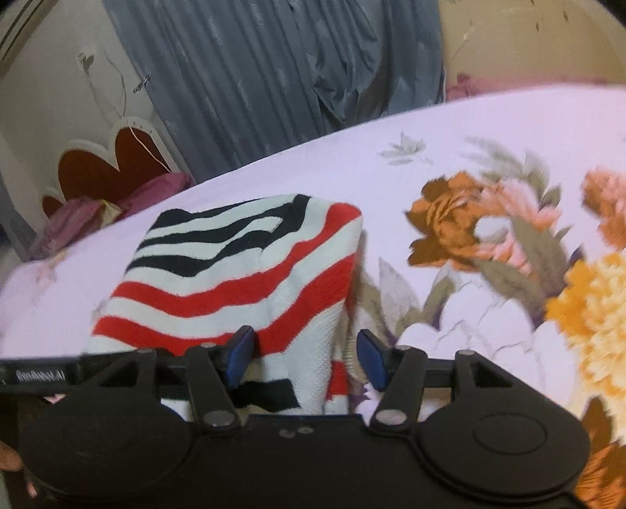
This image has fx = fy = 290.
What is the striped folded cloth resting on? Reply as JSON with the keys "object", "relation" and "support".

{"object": "striped folded cloth", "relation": "on", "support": "flowered bedsheet"}

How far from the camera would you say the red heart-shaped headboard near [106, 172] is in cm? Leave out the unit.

144.3

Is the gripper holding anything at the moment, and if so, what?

Nothing; its jaws are open.

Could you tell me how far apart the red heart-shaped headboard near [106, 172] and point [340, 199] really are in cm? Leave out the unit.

183.2

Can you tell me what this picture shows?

A black gripper with blue tips is in front of a folded cloth with red, black and white stripes on a flowered bedsheet, with grey curtains in the background.

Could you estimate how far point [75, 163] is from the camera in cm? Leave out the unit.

137.5

